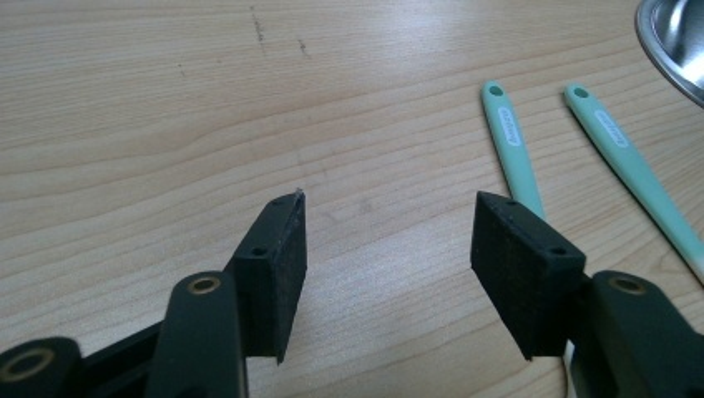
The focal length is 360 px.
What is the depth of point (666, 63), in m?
0.220
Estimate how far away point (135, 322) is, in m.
0.124
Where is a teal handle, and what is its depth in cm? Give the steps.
Location: (615, 145)
Edge pixels: (629, 189), (652, 172)
Apparent size = sqrt((652 - 629)^2 + (189 - 172)^2) = 29 px
Real size: about 1.4 cm
Depth = focal length * real size / apparent size = 360 * 1.4 / 29 = 17.4 cm
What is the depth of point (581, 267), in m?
0.069
